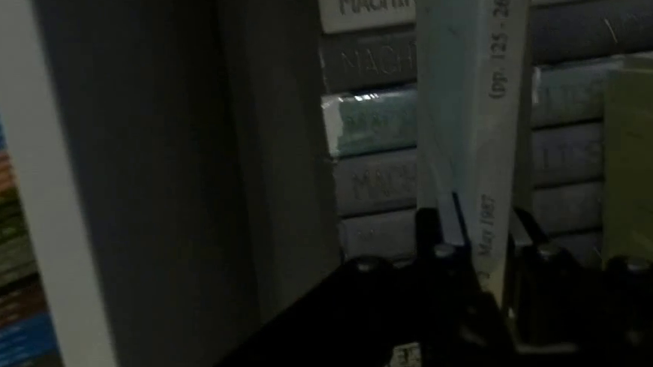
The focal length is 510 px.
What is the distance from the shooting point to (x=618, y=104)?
306 mm

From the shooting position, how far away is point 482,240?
136 millimetres

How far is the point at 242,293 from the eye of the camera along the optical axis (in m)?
0.50

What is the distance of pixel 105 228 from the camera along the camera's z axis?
0.25 meters

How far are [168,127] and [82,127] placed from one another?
0.11 meters

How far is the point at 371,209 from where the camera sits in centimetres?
36.7

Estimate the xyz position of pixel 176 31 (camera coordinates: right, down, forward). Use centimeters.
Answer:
(-10.4, -10.7, 36.8)

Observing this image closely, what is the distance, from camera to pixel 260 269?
56.3 cm

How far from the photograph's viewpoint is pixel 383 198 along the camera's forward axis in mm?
364

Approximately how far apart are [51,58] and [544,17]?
284 millimetres

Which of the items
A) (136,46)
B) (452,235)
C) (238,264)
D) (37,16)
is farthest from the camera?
(238,264)

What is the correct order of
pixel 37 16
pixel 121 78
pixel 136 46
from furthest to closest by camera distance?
pixel 136 46 > pixel 121 78 > pixel 37 16

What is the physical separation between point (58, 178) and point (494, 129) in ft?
0.59

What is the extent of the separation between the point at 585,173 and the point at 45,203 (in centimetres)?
32.7

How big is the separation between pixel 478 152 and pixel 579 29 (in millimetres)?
255

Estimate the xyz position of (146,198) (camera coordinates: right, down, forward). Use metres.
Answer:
(-0.099, 0.008, 0.298)

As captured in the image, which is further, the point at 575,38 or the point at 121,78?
the point at 575,38

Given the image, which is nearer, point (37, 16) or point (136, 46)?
point (37, 16)

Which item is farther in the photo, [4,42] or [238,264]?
[238,264]

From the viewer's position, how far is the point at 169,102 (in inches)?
13.56

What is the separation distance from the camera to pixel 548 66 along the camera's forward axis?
0.34m

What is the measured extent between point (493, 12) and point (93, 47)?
0.20 m

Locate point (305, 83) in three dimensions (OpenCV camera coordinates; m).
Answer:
(-0.020, -0.097, 0.501)
